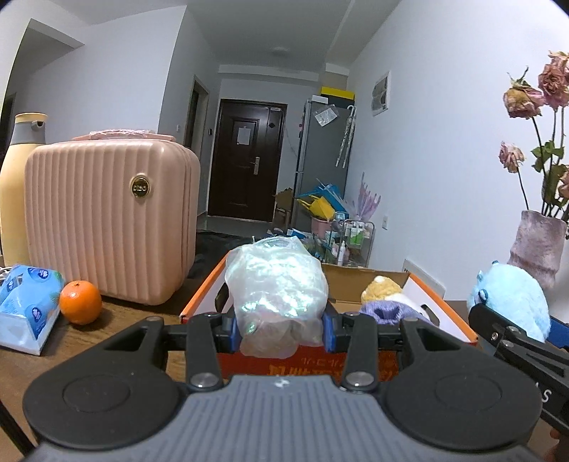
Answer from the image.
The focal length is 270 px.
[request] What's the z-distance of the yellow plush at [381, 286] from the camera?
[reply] 35.2 centimeters
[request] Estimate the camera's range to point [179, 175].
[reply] 31.6 centimeters
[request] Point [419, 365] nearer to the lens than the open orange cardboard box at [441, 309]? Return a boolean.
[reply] True
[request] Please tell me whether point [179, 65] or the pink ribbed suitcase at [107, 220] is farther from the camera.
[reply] Point [179, 65]
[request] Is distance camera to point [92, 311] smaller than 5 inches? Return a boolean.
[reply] False
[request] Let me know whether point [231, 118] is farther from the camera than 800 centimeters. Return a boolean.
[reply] False
